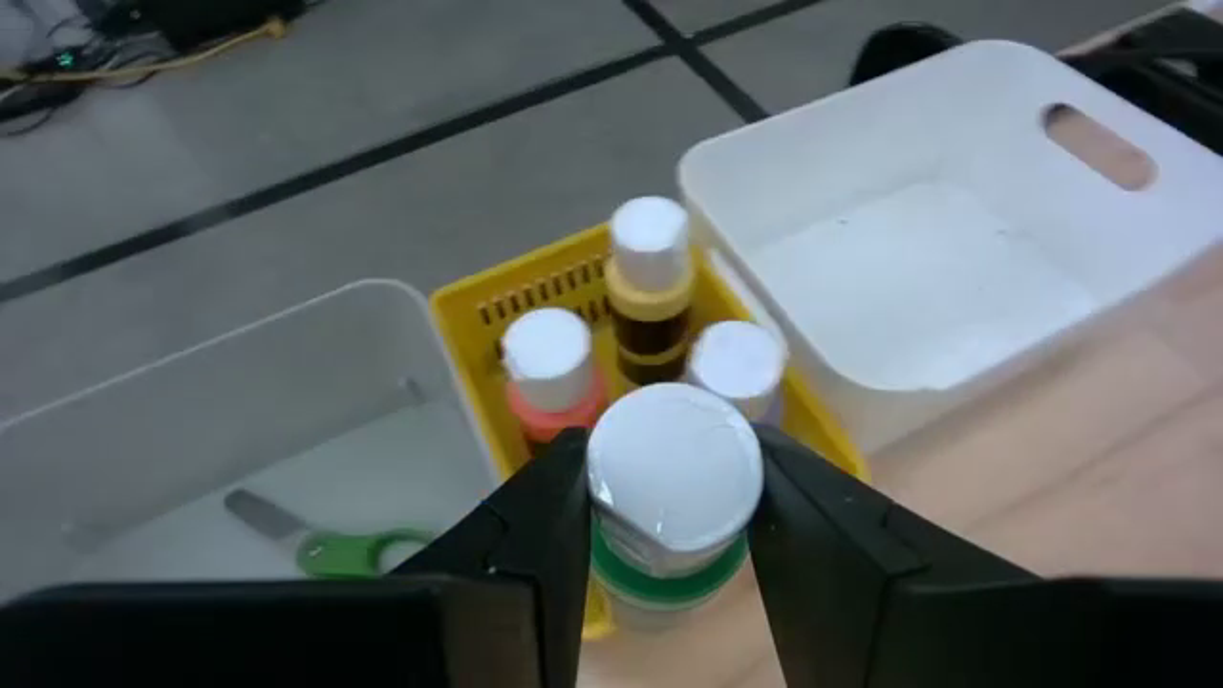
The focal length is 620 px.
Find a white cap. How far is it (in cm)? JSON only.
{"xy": [545, 341], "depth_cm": 18.9}
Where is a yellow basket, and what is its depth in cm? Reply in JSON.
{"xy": [555, 276], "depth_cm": 28.0}
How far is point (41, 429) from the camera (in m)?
0.217
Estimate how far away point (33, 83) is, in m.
2.021
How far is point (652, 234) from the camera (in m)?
0.213
